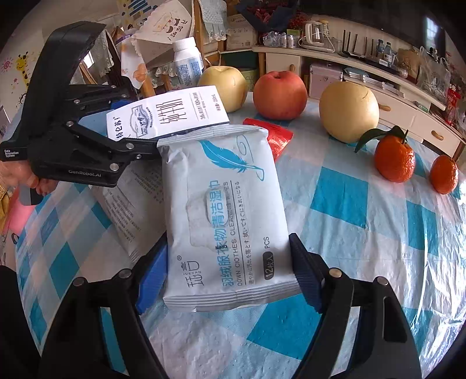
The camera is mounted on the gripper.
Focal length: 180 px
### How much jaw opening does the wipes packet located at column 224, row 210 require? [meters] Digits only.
0.075

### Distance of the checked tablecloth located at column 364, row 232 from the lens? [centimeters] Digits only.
11.5

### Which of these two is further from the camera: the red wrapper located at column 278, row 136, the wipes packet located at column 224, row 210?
red wrapper

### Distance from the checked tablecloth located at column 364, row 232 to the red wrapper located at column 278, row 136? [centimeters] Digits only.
11.9

